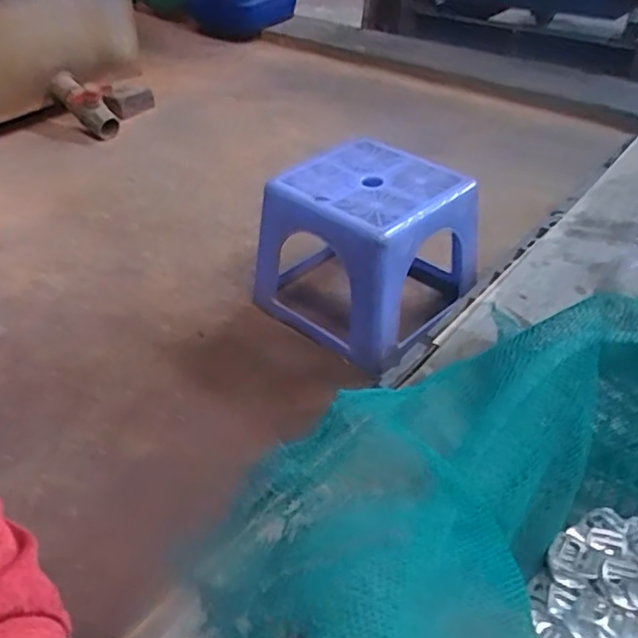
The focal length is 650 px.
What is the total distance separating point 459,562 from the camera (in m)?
0.335

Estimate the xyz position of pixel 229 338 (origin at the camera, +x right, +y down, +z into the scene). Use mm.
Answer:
(-131, 28, 939)

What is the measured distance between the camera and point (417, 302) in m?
1.040

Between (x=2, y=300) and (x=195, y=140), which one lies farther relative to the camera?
(x=195, y=140)

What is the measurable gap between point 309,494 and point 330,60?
69.80 inches

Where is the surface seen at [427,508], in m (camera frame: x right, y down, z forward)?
(0.059, 0.102, 0.350)

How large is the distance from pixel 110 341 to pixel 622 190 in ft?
2.679

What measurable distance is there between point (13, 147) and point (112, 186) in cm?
31.1

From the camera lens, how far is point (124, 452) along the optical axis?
78.2 cm

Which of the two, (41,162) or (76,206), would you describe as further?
(41,162)

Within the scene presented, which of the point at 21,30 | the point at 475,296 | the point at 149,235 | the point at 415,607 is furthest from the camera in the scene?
the point at 21,30

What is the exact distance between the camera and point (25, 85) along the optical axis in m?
1.446

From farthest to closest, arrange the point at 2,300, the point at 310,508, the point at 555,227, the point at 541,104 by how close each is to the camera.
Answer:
the point at 541,104 → the point at 2,300 → the point at 555,227 → the point at 310,508

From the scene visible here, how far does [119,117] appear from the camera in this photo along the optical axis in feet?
4.923

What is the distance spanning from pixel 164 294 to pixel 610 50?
1824 millimetres

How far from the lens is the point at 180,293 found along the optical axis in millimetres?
1014

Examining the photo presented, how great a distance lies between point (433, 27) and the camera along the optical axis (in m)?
2.267

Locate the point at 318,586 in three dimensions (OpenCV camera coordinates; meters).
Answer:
(0.000, 0.136, 0.328)

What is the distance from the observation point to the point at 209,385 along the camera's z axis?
34.42 inches

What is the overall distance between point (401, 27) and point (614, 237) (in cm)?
179.9

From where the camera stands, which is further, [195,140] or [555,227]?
[195,140]

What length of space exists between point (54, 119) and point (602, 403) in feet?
4.705

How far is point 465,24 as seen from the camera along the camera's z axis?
2208 mm
